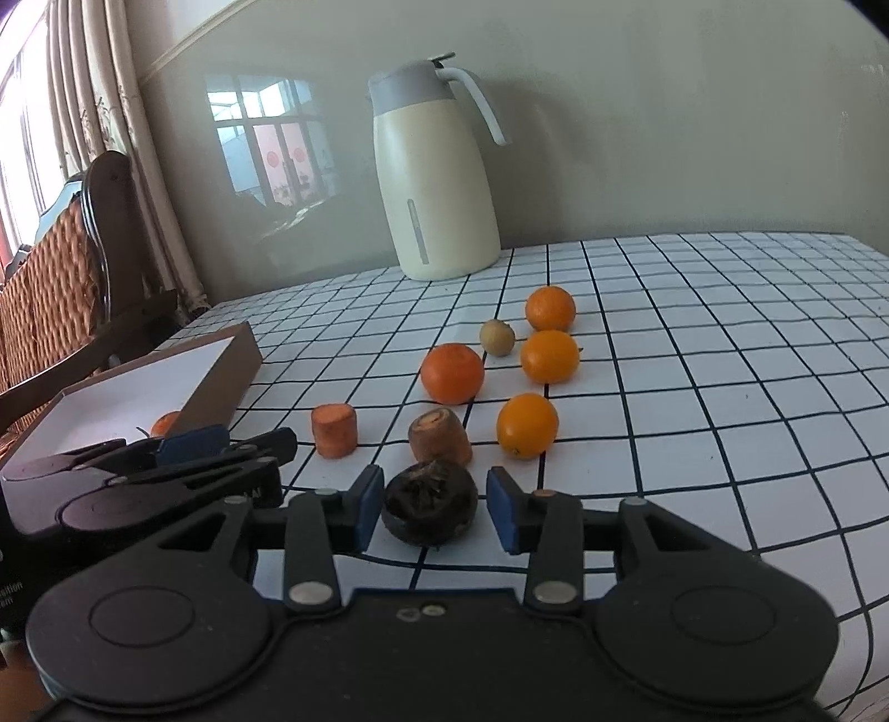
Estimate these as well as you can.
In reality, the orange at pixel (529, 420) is 3.0cm wide.
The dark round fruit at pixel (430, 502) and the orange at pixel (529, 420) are 7.7cm apart.
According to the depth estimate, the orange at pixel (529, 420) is 19.6cm from the camera.
